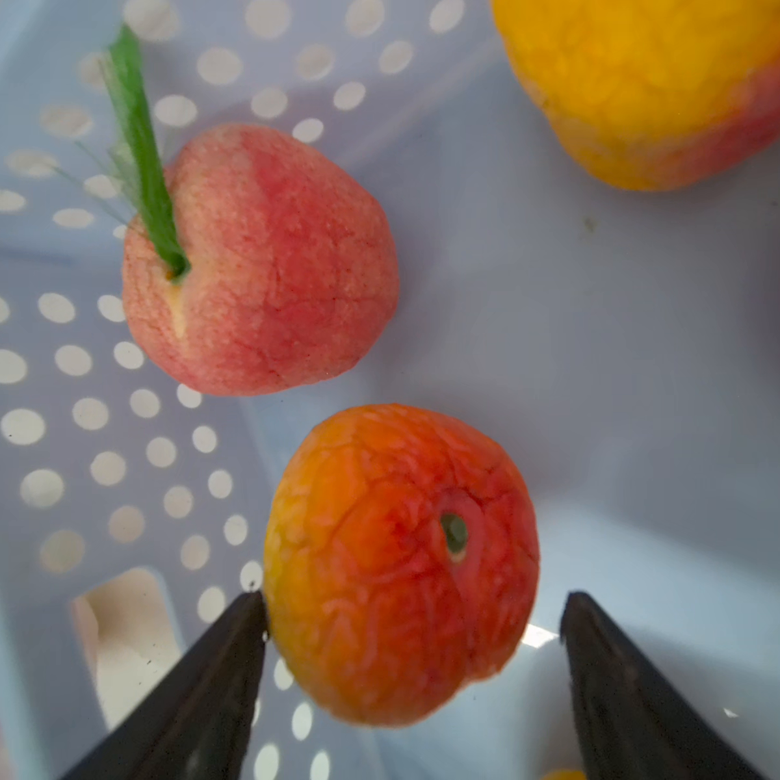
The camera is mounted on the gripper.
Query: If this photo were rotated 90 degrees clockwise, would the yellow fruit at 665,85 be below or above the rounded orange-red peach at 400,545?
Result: Below.
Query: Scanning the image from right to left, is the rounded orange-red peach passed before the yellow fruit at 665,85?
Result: No.
